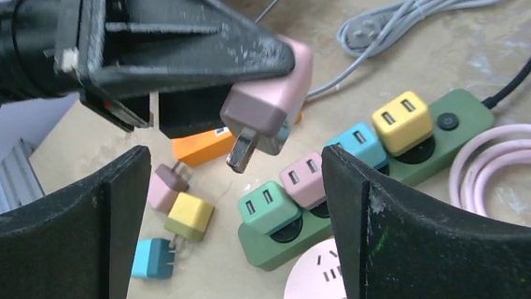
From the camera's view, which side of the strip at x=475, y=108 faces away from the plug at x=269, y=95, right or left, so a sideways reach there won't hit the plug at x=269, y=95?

right

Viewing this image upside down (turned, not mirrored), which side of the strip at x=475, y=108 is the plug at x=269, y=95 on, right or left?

right

